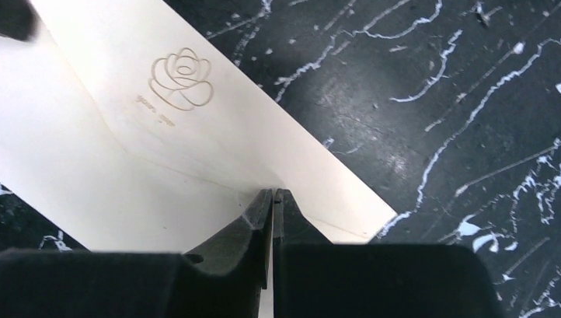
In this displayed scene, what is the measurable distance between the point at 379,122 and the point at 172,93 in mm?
90

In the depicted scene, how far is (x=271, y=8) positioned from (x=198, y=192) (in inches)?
3.34

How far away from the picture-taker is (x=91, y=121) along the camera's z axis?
14.7 centimetres

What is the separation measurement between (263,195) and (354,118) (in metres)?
0.053

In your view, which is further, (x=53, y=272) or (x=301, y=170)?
(x=301, y=170)

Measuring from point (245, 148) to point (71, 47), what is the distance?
0.273 feet

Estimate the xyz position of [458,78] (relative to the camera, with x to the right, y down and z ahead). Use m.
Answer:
(0.077, -0.035, 0.142)

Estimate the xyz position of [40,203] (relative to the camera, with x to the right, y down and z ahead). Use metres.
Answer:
(-0.109, 0.020, 0.155)

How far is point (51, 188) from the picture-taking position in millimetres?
153

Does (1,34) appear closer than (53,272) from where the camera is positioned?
No

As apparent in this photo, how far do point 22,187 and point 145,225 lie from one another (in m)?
0.057

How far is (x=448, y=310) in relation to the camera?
0.029 m

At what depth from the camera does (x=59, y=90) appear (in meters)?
0.144

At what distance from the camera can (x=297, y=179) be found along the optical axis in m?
0.151

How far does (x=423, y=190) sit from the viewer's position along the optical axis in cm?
15.2

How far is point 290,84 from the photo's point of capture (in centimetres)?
14.4

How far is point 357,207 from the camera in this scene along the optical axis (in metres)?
0.154

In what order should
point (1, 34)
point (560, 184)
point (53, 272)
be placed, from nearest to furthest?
point (53, 272) → point (1, 34) → point (560, 184)

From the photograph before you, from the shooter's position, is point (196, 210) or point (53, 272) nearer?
point (53, 272)

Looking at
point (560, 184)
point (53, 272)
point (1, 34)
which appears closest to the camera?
point (53, 272)

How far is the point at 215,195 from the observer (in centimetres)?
15.3

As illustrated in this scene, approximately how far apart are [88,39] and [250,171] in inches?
3.41

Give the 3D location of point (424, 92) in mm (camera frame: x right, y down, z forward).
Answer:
(62, -29, 143)
